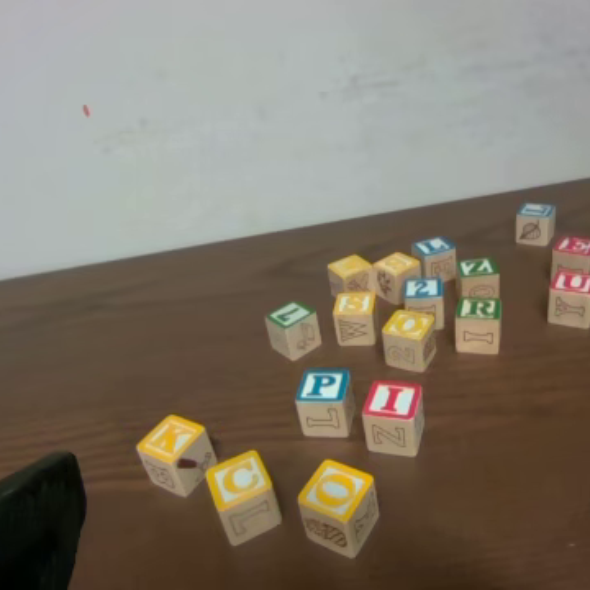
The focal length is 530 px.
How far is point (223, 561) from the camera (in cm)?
27.2
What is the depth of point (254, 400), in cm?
37.5
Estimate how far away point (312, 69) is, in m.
0.55
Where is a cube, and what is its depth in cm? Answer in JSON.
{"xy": [338, 494], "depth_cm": 26.2}
